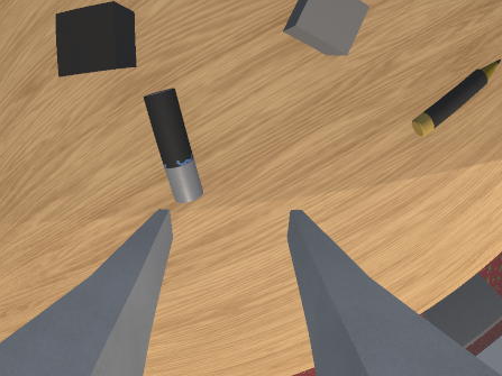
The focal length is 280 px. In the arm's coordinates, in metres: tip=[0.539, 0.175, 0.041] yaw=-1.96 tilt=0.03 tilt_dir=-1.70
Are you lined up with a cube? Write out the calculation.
Cube: at (326, 18)
Going straight down, the gripper lands at: (227, 159)
Error right in the picture ≈ 0.047 m
Error up in the picture ≈ 0.082 m
Picture right, in the arm's axes = (cos(yaw), sin(yaw)) = (cos(-1.96), sin(-1.96)) = (-0.379, -0.925)
Picture up, in the arm's axes = (-sin(yaw), cos(yaw)) = (0.925, -0.379)
Move = error right * picture right + error up * picture up = 0.047 * (-0.379, -0.925) + 0.082 * (0.925, -0.379) = (0.058, -0.075) m
New position = tip + move = (0.539, 0.175) + (0.058, -0.075) = (0.597, 0.100) m
Length of the move = sqrt(0.058^2 + (-0.075)^2) = 0.095 m
Lined up (within 0.02 m)? 0.095 >= 0.02, so no
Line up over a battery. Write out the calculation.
Battery: at (173, 145)
Going straight down, the gripper lands at: (227, 159)
Error right in the picture ≈ -0.029 m
Error up in the picture ≈ 0.015 m
Picture right, in the arm's axes = (cos(yaw), sin(yaw)) = (cos(-1.96), sin(-1.96)) = (-0.379, -0.925)
Picture up, in the arm's axes = (-sin(yaw), cos(yaw)) = (0.925, -0.379)
Move = error right * picture right + error up * picture up = -0.029 * (-0.379, -0.925) + 0.015 * (0.925, -0.379) = (0.025, 0.021) m
New position = tip + move = (0.539, 0.175) + (0.025, 0.021) = (0.564, 0.196) m
Length of the move = sqrt(0.025^2 + 0.021^2) = 0.033 m
Lined up to begin with (within 0.02 m)? 0.033 >= 0.02, so no
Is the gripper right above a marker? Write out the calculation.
Marker: at (453, 100)
Going straight down, the gripper lands at: (227, 159)
Error right in the picture ≈ 0.156 m
Error up in the picture ≈ 0.047 m
Picture right, in the arm's axes = (cos(yaw), sin(yaw)) = (cos(-1.96), sin(-1.96)) = (-0.379, -0.925)
Picture up, in the arm's axes = (-sin(yaw), cos(yaw)) = (0.925, -0.379)
Move = error right * picture right + error up * picture up = 0.156 * (-0.379, -0.925) + 0.047 * (0.925, -0.379) = (-0.016, -0.162) m
New position = tip + move = (0.539, 0.175) + (-0.016, -0.162) = (0.523, 0.013) m
Length of the move = sqrt((-0.016)^2 + (-0.162)^2) = 0.163 m
Lined up (within 0.02 m)? 0.163 >= 0.02, so no
